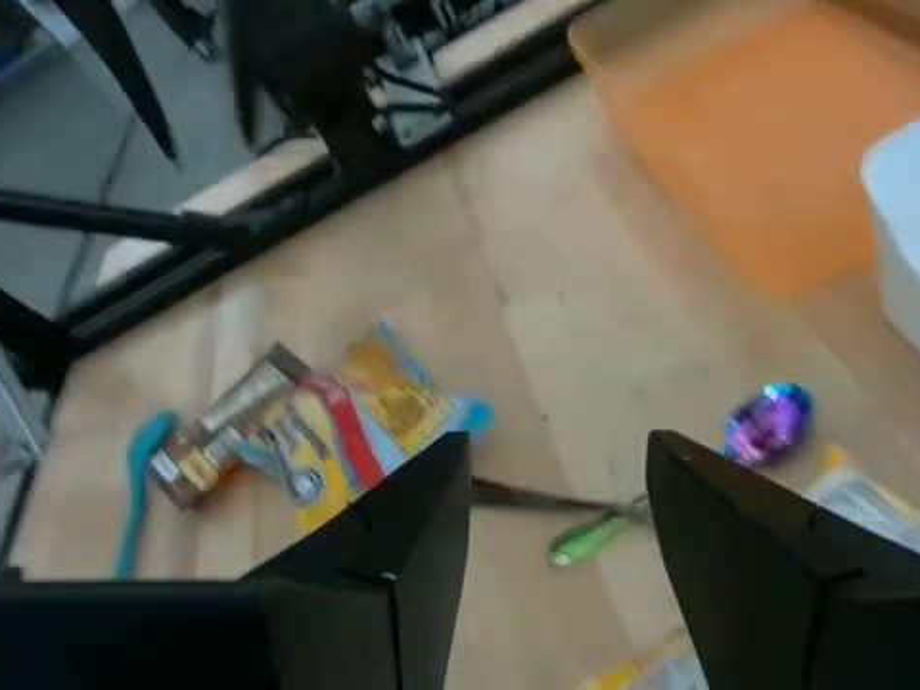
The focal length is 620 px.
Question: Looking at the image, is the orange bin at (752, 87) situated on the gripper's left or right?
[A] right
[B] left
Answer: A

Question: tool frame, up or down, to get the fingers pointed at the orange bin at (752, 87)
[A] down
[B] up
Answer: B

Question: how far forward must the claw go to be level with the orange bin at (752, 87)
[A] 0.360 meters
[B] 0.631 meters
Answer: A

